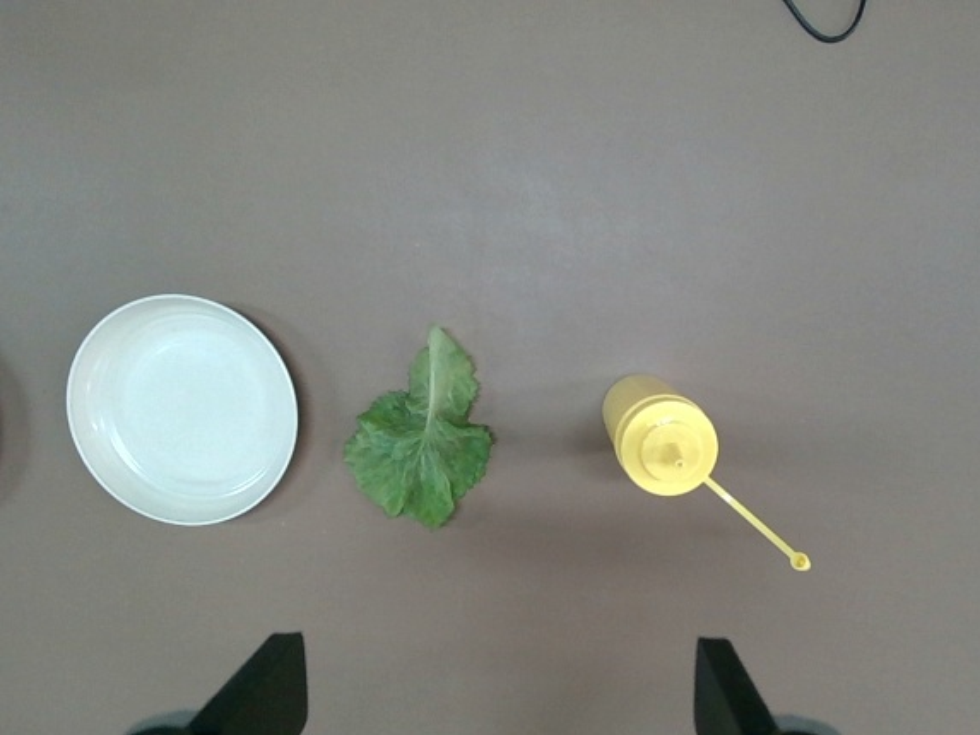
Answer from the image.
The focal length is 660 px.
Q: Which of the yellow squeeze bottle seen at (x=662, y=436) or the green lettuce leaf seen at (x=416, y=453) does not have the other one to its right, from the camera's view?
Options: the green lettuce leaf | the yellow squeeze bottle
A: the yellow squeeze bottle
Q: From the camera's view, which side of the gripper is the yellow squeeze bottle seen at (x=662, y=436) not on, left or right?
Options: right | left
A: left
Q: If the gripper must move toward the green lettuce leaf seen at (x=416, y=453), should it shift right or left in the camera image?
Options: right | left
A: left
